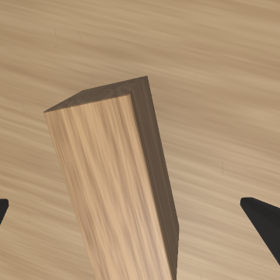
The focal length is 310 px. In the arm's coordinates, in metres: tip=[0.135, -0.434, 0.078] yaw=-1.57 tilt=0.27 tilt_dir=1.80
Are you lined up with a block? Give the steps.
Block: at (117, 179)
Spot straight below the gripper: (135, 174)
Gap right in the picture ~ -0.009 m
Gap up in the picture ~ -0.005 m
Picture right, in the arm's axes = (cos(yaw), sin(yaw)) = (cos(-1.57), sin(-1.57)) = (0.001, -1.000)
Picture up, in the arm's axes = (-sin(yaw), cos(yaw)) = (1.000, 0.001)
Move = gap right * picture right + gap up * picture up = -0.009 * (0.001, -1.000) + (-0.005) * (1.000, 0.001) = (-0.005, 0.009) m
Goal = tip + move = (0.135, -0.434) + (-0.005, 0.009) = (0.130, -0.425) m
Length of the move = sqrt((-0.005)**2 + 0.009**2) = 0.010 m
Lined up (within 0.02 m)? 0.010 < 0.02, so yes
